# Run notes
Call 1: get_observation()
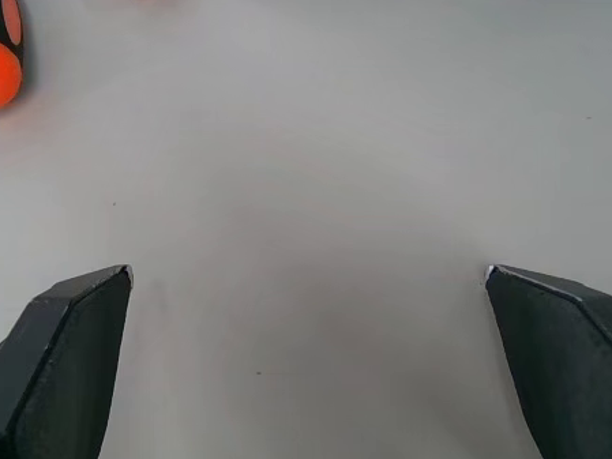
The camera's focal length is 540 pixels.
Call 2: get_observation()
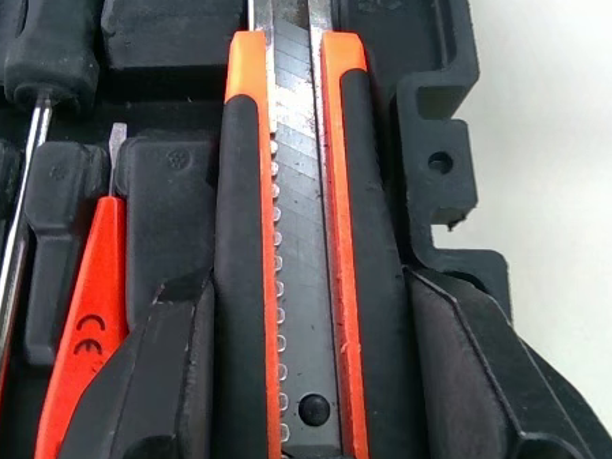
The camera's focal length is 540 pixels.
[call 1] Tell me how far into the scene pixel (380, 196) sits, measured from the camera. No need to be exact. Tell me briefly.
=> About 12 cm from the camera.
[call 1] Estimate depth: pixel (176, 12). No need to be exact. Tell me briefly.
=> Somewhere near 16 cm.
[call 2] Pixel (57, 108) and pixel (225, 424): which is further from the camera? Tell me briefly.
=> Pixel (57, 108) is further.
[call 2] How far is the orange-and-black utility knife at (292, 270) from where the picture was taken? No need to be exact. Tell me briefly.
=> 9 cm or so.
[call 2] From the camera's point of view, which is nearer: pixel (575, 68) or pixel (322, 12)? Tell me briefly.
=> The nearer one is pixel (322, 12).
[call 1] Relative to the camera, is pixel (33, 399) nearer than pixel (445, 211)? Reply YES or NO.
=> YES
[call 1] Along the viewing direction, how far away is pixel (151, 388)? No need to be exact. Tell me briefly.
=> Depth: 10 cm.
